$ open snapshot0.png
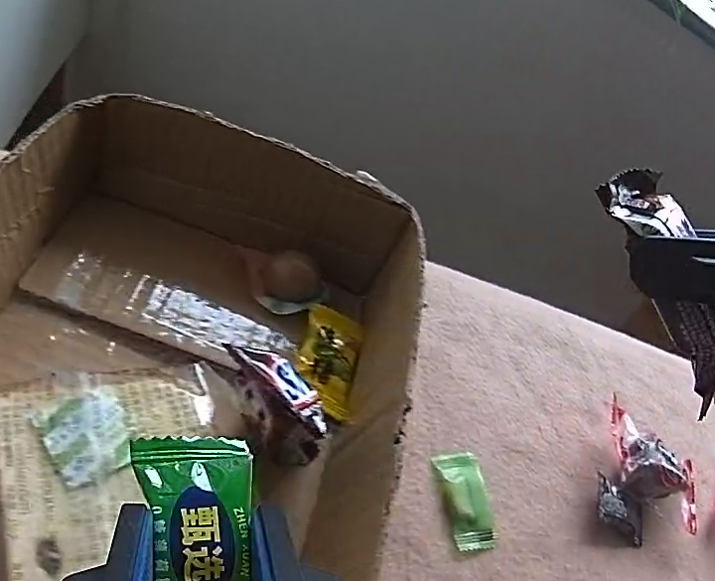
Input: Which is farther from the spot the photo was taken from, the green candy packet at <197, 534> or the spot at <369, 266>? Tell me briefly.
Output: Looks like the spot at <369, 266>.
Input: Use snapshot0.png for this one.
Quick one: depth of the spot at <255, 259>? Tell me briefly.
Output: About 0.301 m from the camera.
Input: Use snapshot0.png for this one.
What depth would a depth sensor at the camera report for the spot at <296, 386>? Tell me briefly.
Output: I'd say 0.193 m.
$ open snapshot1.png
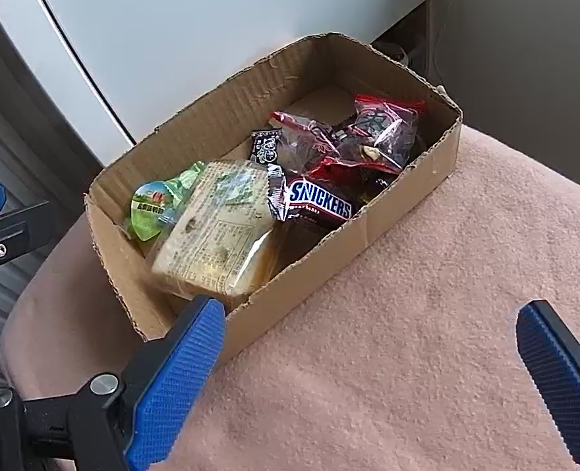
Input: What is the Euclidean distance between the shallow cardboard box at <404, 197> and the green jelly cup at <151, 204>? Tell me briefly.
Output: Somewhere around 0.199 m.
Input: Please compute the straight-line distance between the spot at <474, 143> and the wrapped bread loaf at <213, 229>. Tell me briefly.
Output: 0.219 m or so.
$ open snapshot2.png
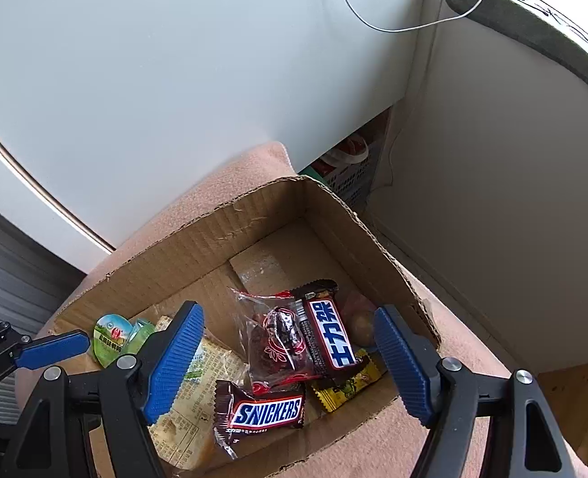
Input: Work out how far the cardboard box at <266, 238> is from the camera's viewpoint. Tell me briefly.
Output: 0.244 m or so.
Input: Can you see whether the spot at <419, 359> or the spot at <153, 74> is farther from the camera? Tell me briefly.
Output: The farther one is the spot at <153, 74>.
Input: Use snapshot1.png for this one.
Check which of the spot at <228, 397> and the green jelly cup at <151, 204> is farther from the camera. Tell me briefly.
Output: That would be the green jelly cup at <151, 204>.
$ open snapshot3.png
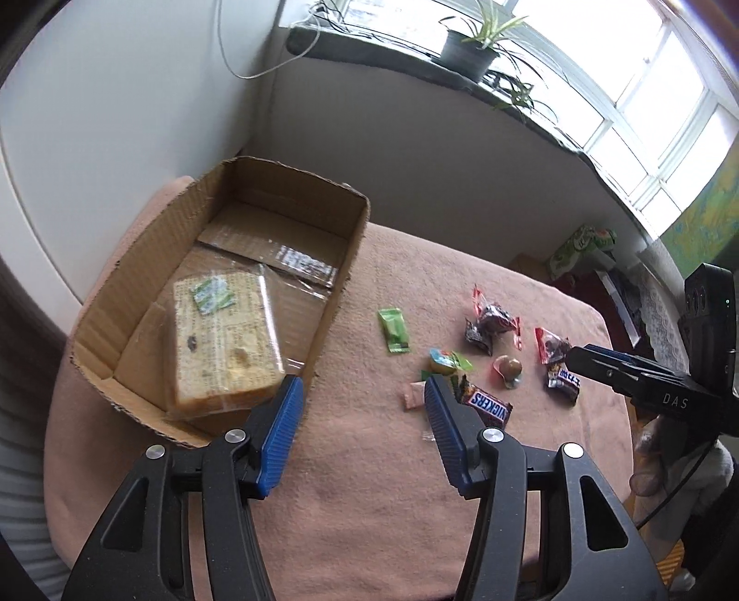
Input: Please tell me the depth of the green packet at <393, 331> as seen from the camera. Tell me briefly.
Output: The depth is 0.269 m.
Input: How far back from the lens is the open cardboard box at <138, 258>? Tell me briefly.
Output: Approximately 0.172 m.
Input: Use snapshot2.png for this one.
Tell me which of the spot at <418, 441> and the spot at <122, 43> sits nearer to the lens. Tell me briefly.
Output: The spot at <122, 43>, it seems.
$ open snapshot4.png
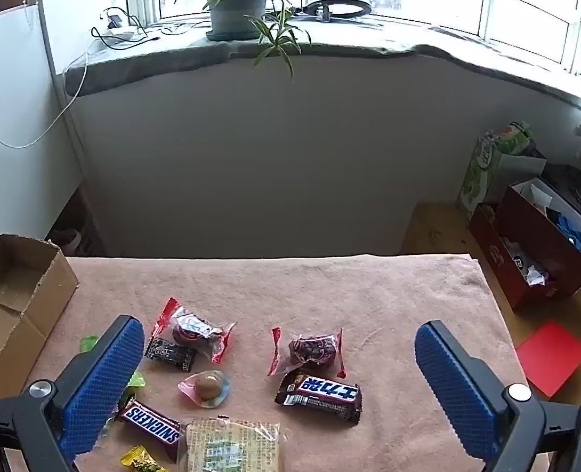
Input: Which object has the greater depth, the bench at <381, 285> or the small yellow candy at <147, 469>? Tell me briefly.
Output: The bench is further away.
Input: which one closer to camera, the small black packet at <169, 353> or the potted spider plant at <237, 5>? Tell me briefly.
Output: It looks like the small black packet is nearer.
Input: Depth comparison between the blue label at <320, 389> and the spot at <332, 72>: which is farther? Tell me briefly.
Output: The spot at <332, 72>.
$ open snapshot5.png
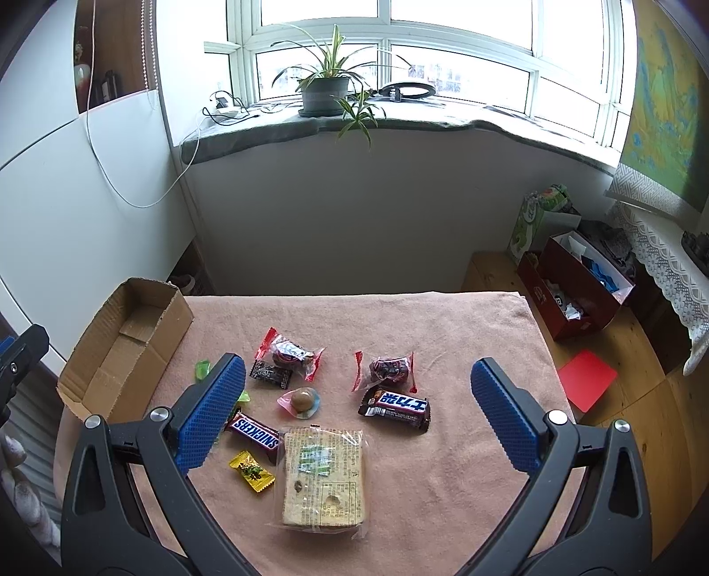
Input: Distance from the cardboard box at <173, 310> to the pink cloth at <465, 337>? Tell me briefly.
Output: Looks like 0.418 m.
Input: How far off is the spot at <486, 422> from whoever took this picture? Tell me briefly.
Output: Its depth is about 0.264 m.
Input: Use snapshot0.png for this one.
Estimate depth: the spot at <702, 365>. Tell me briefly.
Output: The spot at <702, 365> sits about 0.175 m away.
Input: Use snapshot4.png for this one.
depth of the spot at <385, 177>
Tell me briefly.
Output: Depth: 0.846 m.
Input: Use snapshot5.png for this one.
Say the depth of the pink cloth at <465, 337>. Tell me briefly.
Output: Somewhere near 0.357 m.
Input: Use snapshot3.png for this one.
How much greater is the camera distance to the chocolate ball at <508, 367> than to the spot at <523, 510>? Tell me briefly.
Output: About 0.240 m further away.
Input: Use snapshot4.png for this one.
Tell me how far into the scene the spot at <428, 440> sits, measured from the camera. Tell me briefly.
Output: Maybe 0.247 m.
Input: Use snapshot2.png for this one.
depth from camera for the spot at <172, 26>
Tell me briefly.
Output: It's 0.155 m away.
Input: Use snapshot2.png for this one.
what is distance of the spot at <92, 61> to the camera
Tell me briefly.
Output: 0.129 m, roughly.
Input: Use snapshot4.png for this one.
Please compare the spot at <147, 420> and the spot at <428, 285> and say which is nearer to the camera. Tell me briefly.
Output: The spot at <147, 420> sits closer.
